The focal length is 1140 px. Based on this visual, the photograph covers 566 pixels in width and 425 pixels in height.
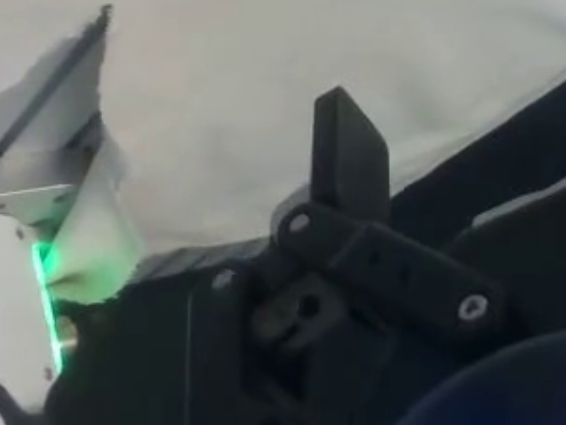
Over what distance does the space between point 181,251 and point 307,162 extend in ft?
0.64

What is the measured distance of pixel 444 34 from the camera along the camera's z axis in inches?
24.66

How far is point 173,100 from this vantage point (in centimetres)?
58.7

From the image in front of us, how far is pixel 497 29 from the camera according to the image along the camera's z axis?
25.50 inches

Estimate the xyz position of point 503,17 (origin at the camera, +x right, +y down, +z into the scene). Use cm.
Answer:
(12.3, -10.9, 62.9)

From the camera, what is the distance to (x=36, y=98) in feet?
1.75

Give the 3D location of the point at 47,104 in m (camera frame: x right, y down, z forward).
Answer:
(-0.109, -0.051, 0.547)

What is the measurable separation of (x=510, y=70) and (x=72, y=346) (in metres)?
0.33

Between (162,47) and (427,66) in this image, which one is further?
(427,66)

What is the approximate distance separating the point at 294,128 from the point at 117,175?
16.8cm

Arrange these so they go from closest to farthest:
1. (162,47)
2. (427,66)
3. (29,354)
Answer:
(162,47) → (29,354) → (427,66)

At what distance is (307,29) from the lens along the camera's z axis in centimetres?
55.4

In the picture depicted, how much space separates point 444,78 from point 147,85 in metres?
0.22

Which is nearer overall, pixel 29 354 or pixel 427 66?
pixel 29 354

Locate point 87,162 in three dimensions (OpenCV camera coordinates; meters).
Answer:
(-0.103, -0.027, 0.623)

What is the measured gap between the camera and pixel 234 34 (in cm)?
53.1

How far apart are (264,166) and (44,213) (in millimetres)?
168

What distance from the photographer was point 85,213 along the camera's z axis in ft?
2.04

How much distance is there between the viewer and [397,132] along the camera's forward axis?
2.599ft

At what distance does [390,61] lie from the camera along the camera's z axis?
638 millimetres

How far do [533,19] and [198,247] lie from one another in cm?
39.3

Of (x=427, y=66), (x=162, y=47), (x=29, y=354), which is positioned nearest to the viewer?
(x=162, y=47)
